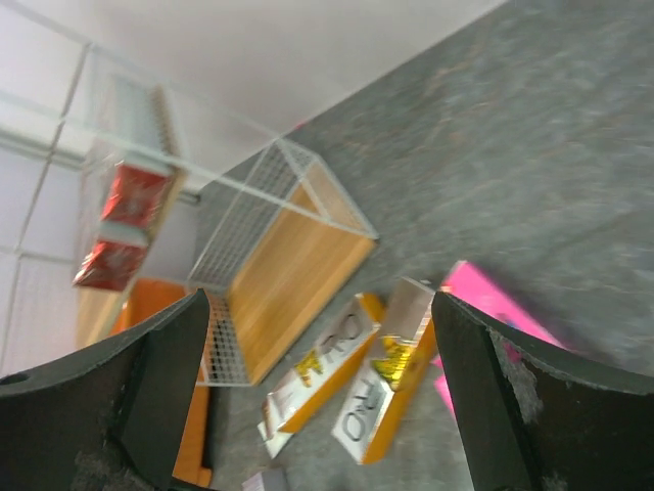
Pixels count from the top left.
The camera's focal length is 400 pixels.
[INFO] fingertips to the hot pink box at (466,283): 24.2 centimeters
